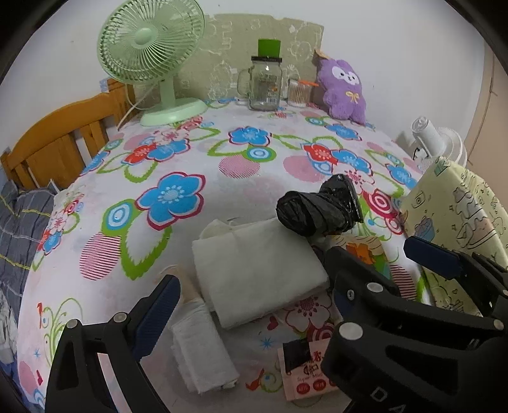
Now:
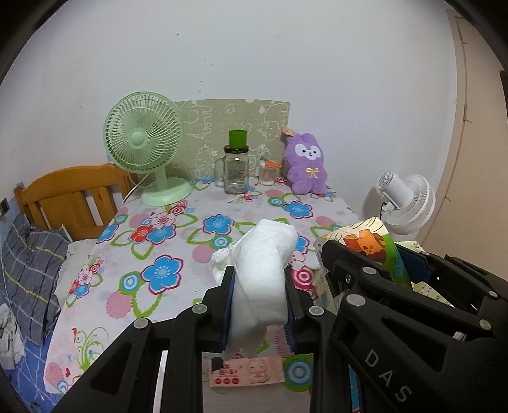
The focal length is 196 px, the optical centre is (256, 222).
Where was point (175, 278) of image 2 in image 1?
[193, 201]
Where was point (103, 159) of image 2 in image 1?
[96, 91]
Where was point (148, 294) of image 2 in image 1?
[147, 231]
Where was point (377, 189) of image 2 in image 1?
[408, 134]
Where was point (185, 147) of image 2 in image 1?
[197, 64]
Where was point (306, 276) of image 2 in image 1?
[384, 203]
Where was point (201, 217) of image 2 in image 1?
[224, 130]
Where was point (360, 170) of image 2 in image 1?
[392, 111]
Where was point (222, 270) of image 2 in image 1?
moved
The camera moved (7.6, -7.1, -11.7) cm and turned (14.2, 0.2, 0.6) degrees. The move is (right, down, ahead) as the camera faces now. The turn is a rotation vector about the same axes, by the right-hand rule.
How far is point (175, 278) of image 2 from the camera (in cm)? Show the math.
Same point in image 1: (193, 201)
Lens distortion: too large to triangulate
Estimated depth ≈ 31.8 cm
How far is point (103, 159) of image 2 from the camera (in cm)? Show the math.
Same point in image 1: (96, 91)
Lens distortion: too large to triangulate
Estimated depth ≈ 55.2 cm
